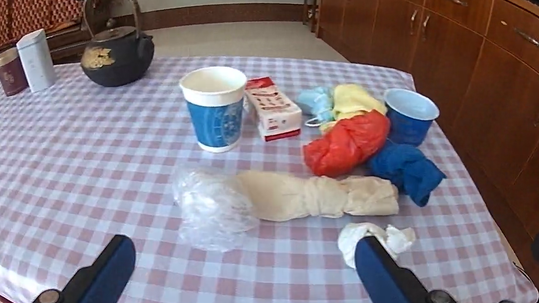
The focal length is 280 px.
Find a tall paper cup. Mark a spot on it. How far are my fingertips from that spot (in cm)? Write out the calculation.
Where the fingertips would meet: at (240, 232), depth ~ 13.1 cm
Tall paper cup: at (215, 133), depth ~ 31.4 cm
Ahead = object depth - fingertip depth = 31.4 - 13.1 = 18.3 cm
Right of the fingertips ~ -2.9 cm
Down from the fingertips ~ -6.3 cm
Total distance = sqrt(ahead**2 + right**2 + down**2) = sqrt(18.3**2 + (-2.9)**2 + (-6.3)**2) = 19.6 cm
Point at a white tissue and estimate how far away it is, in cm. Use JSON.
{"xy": [397, 241], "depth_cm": 19.5}
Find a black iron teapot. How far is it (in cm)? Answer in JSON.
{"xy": [117, 56], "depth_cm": 43.3}
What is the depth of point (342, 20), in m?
1.707
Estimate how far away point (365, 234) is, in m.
0.210
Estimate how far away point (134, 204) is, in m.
0.274
